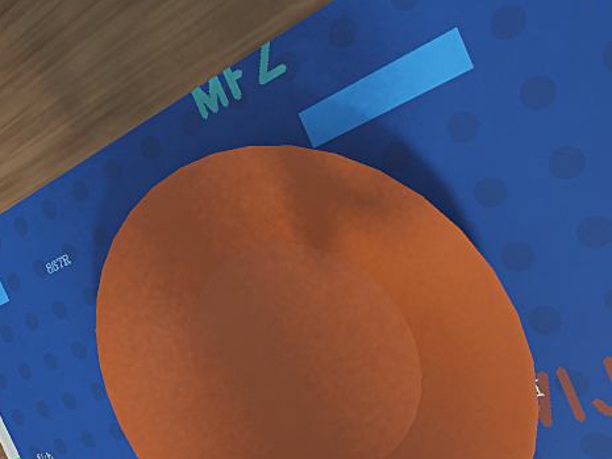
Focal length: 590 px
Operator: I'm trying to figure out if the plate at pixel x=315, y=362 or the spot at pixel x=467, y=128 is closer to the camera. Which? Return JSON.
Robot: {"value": "spot at pixel x=467, y=128"}
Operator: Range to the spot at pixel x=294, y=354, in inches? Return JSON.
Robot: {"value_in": 8.8}
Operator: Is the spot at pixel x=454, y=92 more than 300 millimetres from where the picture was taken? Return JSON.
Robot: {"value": false}
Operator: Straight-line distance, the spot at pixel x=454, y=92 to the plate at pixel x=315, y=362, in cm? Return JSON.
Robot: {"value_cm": 10.6}
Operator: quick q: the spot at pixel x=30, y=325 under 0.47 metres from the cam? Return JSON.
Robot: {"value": true}
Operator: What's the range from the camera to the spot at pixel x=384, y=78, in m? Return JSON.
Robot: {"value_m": 0.195}
